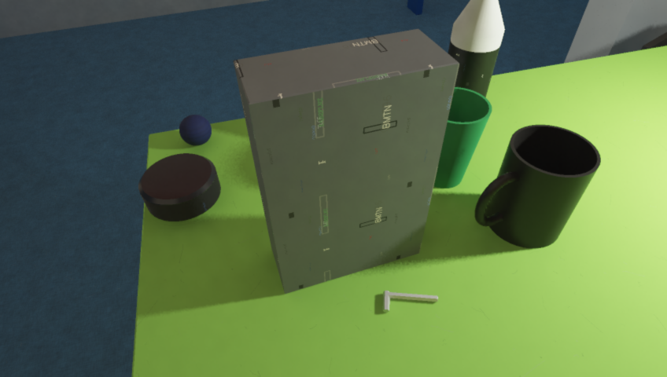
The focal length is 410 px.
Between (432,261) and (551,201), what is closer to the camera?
(551,201)

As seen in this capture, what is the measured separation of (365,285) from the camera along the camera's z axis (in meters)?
0.394

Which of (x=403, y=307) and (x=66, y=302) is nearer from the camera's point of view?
(x=403, y=307)

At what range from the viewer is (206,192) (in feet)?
1.475

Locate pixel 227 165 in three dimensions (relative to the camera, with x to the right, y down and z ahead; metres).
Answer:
(-0.136, -0.030, 0.525)

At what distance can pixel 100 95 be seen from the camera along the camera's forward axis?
7.820 feet

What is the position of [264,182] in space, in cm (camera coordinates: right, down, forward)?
(-4.8, -0.4, 28.6)

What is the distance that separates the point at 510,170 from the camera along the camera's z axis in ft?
1.266

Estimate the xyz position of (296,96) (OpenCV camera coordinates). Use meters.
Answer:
(-0.023, -0.056, 0.249)

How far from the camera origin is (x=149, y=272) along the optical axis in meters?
0.410

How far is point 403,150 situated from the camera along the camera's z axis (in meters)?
0.311

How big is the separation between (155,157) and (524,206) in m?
0.446

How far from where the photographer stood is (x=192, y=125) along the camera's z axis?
52.5 centimetres

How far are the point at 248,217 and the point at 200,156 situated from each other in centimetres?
9.7

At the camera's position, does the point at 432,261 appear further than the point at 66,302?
No

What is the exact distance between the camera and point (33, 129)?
2.149m

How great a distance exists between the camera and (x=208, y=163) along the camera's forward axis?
1.554ft

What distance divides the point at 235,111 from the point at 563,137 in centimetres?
201.4

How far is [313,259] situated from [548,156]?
26.7cm

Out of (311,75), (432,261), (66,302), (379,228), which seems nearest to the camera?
(311,75)

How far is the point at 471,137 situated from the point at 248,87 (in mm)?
261

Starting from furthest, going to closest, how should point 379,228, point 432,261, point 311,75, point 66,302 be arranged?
point 66,302 > point 432,261 > point 379,228 > point 311,75

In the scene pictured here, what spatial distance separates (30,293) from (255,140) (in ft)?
5.271
